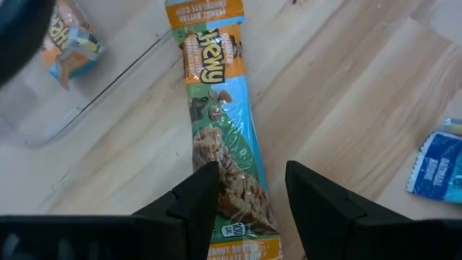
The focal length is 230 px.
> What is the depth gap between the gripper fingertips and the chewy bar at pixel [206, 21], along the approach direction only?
around 3.9 cm
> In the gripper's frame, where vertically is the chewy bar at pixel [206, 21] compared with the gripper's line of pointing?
6.9 cm up
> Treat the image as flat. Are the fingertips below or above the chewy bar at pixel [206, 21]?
below
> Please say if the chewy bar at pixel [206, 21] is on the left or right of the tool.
left
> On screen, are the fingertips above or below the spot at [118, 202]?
above
